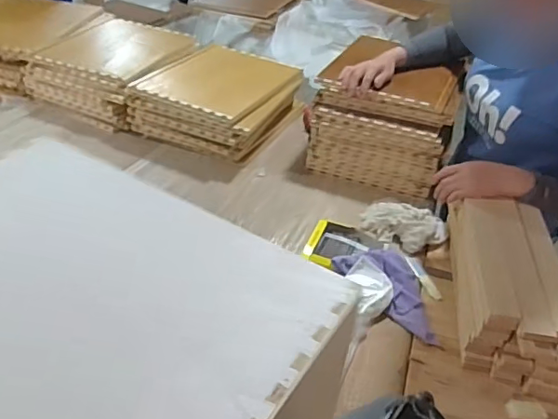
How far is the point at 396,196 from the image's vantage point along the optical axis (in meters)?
1.111

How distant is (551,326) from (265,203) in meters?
0.576

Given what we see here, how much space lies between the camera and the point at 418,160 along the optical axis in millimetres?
1061

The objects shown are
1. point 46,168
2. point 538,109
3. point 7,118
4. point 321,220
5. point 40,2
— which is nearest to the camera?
point 46,168

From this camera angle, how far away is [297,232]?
1002mm

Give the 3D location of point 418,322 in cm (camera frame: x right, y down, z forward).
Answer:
(22.6, 18.2, 83.0)

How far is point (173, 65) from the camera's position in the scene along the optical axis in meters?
1.332

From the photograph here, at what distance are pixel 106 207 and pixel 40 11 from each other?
3.930 feet

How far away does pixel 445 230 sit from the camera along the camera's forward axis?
100.9 centimetres

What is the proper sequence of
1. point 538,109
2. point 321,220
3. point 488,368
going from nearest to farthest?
point 488,368, point 538,109, point 321,220

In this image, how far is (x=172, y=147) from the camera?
3.973ft

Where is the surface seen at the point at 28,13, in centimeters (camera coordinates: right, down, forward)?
(-68.8, -53.8, 144.8)

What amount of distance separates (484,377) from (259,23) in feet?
5.118

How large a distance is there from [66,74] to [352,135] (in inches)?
26.96

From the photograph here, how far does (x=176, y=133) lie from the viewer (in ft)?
3.847

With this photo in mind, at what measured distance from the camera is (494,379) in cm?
74.9

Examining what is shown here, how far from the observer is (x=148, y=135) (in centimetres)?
122.2

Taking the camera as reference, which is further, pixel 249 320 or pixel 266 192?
pixel 266 192

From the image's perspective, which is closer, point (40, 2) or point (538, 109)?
point (538, 109)

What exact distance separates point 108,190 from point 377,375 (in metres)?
0.472

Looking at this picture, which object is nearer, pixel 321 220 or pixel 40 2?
pixel 321 220

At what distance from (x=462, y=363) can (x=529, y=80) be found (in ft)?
1.641

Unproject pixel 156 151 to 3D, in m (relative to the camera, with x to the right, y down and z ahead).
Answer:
(-0.279, -0.133, 1.195)
